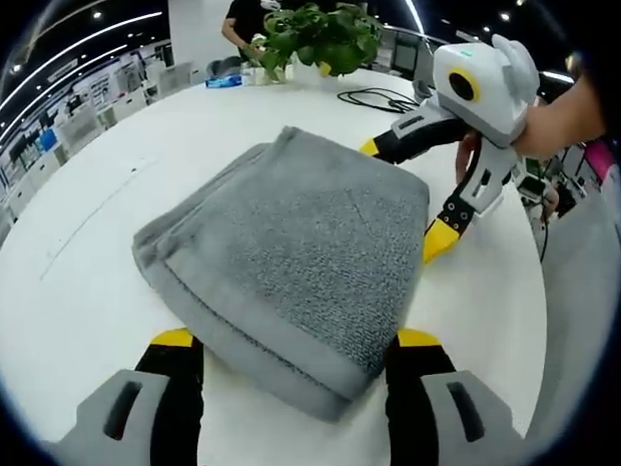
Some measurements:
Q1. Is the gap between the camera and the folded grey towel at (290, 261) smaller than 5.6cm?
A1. no

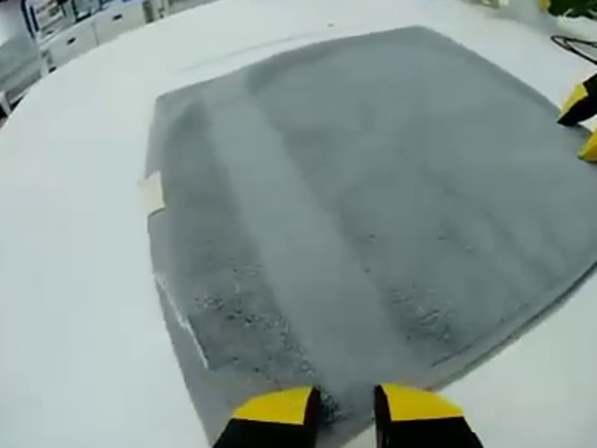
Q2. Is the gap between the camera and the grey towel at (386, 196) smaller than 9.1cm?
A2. no

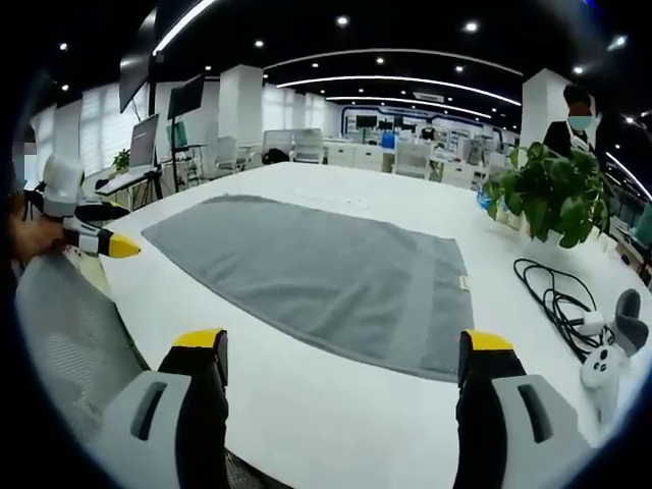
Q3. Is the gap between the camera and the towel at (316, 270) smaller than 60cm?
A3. yes

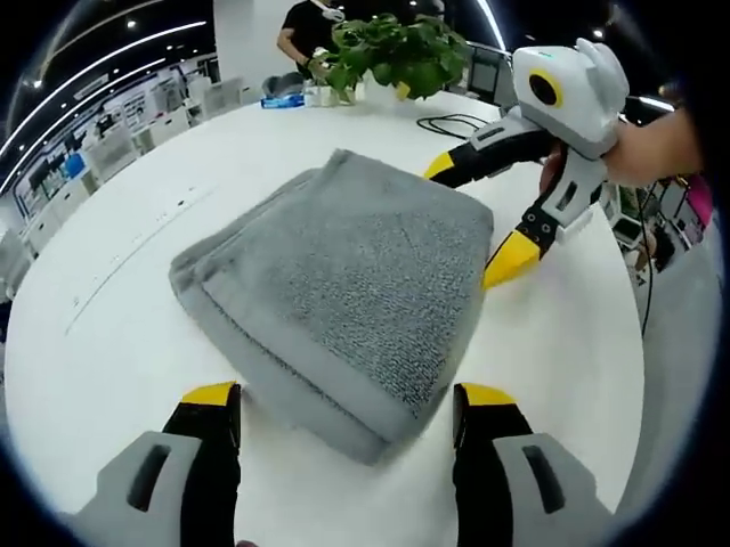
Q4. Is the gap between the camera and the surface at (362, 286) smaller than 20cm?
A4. yes

